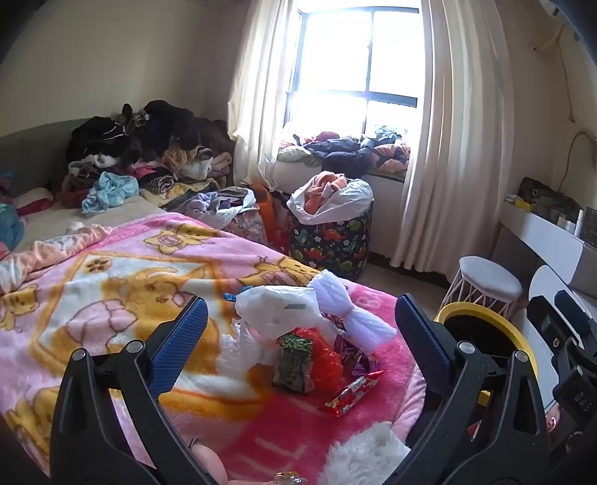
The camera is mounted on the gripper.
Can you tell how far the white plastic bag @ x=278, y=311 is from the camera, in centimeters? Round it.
20 centimeters
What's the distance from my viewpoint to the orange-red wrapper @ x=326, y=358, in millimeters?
239 millimeters
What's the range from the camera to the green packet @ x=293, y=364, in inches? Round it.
9 inches
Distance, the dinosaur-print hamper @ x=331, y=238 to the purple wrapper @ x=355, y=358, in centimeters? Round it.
101 centimeters
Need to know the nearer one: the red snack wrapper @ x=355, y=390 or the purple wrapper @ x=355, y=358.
the red snack wrapper
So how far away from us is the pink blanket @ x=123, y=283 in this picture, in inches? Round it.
15 inches
